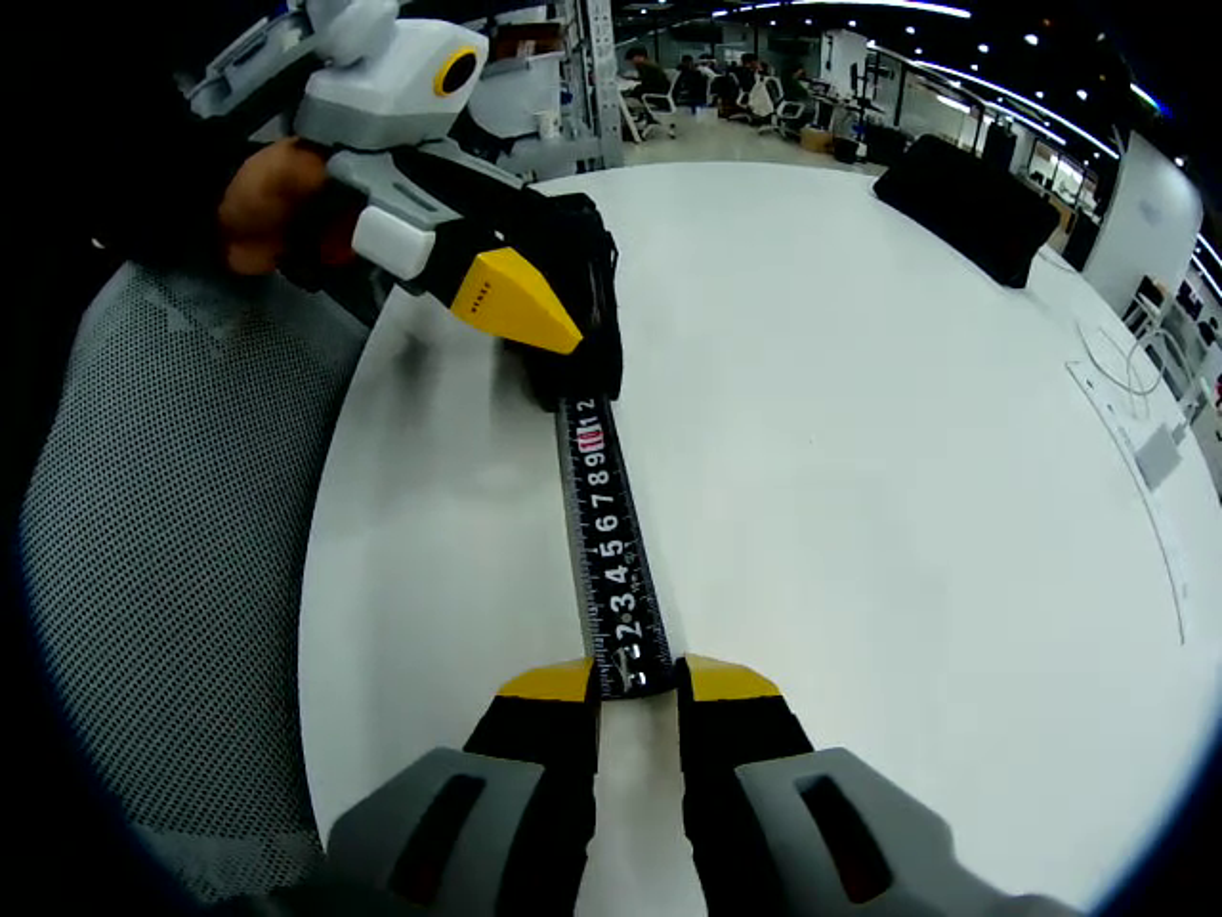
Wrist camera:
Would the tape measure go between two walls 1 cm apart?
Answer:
no
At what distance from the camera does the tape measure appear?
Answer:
11.8 cm
